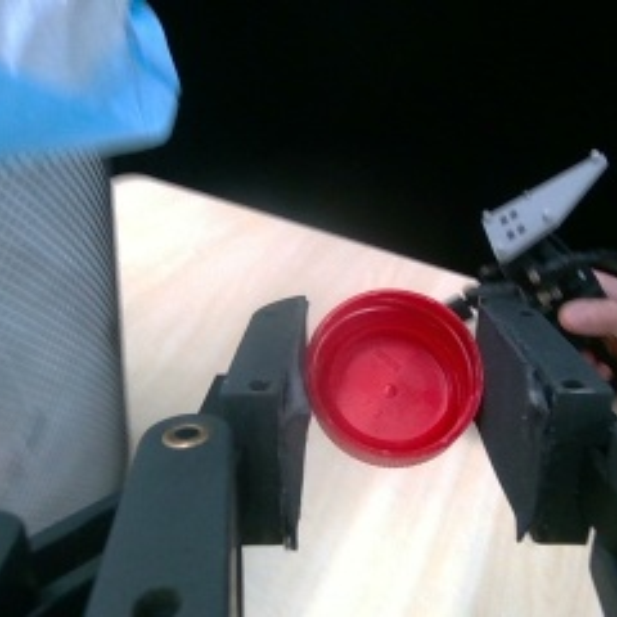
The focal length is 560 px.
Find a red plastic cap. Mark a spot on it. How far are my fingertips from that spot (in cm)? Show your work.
Where the fingertips would meet: pixel (387, 345), depth ≈ 11.4 cm
Red plastic cap: pixel (394, 366), depth ≈ 10.6 cm
Ahead = object depth - fingertip depth = 10.6 - 11.4 = -0.8 cm
Right of the fingertips ≈ 0.1 cm
Down from the fingertips ≈ 0.3 cm
Straight-line distance = √(ahead² + right² + down²) = √((-0.8)² + 0.1² + 0.3²) = 0.9 cm
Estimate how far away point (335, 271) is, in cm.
52.9
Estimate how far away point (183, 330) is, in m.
0.43
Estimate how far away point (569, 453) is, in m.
0.08
